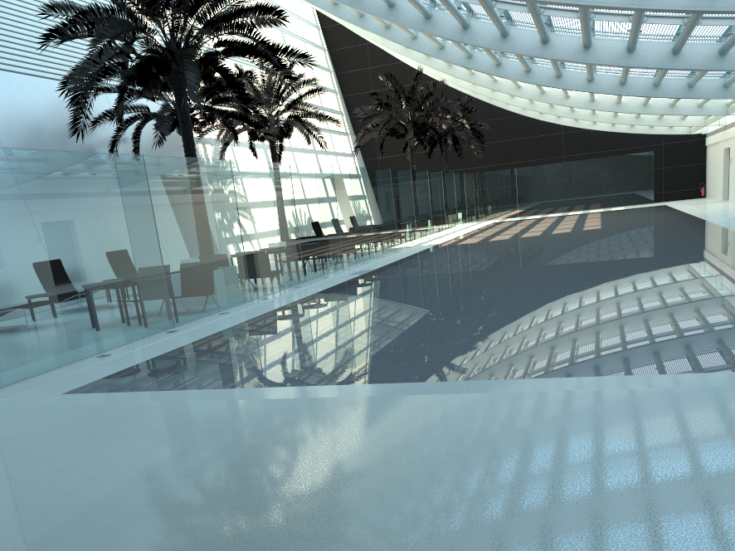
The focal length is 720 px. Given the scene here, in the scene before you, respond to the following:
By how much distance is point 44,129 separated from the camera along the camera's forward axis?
1950cm

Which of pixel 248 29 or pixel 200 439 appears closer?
pixel 200 439

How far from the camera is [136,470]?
469 cm

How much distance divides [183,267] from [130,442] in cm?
702

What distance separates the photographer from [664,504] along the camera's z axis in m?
3.34

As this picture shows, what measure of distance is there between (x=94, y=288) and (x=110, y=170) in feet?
5.78

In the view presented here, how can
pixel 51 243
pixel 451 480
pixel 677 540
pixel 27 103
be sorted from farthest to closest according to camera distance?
1. pixel 27 103
2. pixel 51 243
3. pixel 451 480
4. pixel 677 540

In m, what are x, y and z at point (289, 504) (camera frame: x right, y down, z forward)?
(-0.43, 1.25, 3.82)

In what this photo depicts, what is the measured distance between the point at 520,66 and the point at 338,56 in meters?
22.8

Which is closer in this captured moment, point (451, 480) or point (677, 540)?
point (677, 540)

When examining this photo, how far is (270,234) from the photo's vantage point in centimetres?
1553

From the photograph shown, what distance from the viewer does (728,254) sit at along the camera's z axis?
44.8 ft

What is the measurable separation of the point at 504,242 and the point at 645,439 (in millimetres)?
19574

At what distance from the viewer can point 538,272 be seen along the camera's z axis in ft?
46.4

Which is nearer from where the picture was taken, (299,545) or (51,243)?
(299,545)

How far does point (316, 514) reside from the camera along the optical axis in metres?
3.64

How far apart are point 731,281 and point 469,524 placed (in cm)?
847

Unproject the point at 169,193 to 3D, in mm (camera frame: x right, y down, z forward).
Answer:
(-3168, -1275, 12016)

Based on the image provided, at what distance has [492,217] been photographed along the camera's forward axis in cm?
4224

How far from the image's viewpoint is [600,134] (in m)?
41.4

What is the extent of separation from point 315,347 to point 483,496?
17.4 ft

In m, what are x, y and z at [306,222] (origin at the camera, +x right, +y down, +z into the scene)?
(-1.43, -1.20, 17.48)

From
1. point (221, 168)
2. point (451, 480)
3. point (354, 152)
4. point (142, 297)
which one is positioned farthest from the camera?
point (354, 152)
